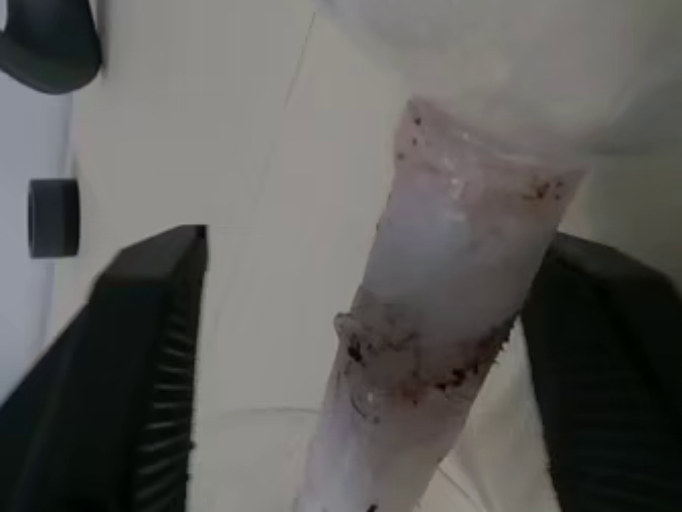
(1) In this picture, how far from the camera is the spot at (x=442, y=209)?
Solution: Estimated at 7.9 cm.
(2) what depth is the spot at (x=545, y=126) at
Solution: About 6.9 cm.
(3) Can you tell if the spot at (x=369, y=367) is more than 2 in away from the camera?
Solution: yes
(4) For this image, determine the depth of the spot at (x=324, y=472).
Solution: The spot at (x=324, y=472) sits about 11.2 cm away.
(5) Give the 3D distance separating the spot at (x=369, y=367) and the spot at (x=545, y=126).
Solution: Straight line: 3.7 cm.
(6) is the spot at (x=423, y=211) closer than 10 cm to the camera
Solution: yes
